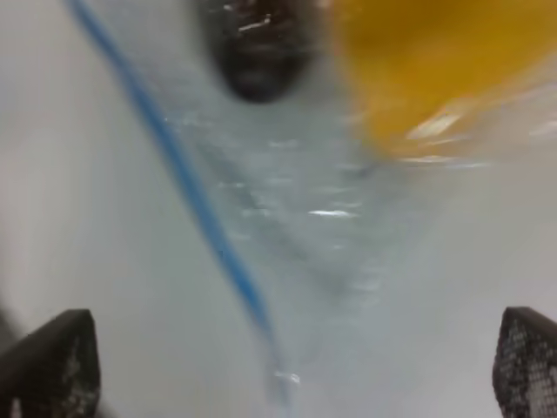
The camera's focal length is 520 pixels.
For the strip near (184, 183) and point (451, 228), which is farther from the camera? The strip near (184, 183) is the farther one.
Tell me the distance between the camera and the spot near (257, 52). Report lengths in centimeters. Somewhere near 30.5 centimetres.
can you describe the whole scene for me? it's a blurry close-up of a clear plastic bag with a blue strip along it, lying on a pale surface. a shiny dark brown thing and a yellow-orange thing are near the top, and two dark speckled gripper fingers poke in at the bottom corners.
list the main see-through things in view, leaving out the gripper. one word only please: bag
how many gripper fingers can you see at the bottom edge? there are two gripper fingers showing.
